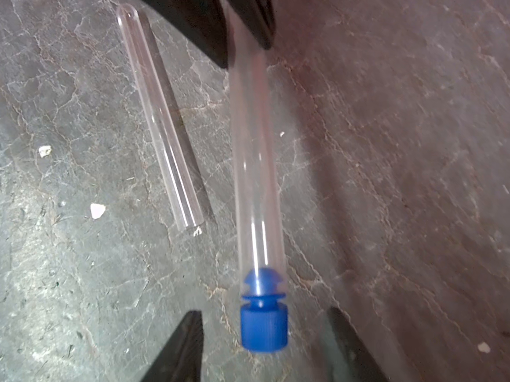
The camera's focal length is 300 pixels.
the blue stopper seen at column 262, row 326 observed depth	3 inches
